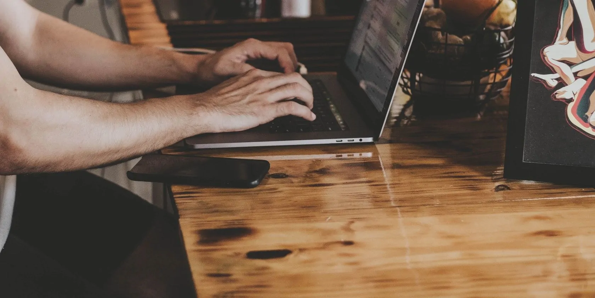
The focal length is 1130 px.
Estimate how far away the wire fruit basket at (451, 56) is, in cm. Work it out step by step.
Edge pixels: (406, 60), (512, 60)
Physical span across the line of sight ≈ 13.5 cm
Span in pixels = 512 − 406 = 106 px
Distance from the camera = focal length × physical span / span in pixels = 1130 × 13.5 / 106 = 143.9 cm
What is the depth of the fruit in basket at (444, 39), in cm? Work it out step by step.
Edge pixels: (439, 8), (439, 53)
Physical span across the line of sight ≈ 5.8 cm
Span in pixels = 53 − 8 = 45 px
Distance from the camera = focal length × physical span / span in pixels = 1130 × 5.8 / 45 = 145.6 cm
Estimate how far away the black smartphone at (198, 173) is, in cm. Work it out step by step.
Edge pixels: (132, 167), (266, 175)
Physical span across the line of sight ≈ 15.3 cm
Span in pixels = √((266 − 132)² + (175 − 167)²) = 134 px
Distance from the camera = focal length × physical span / span in pixels = 1130 × 15.3 / 134 = 129.0 cm
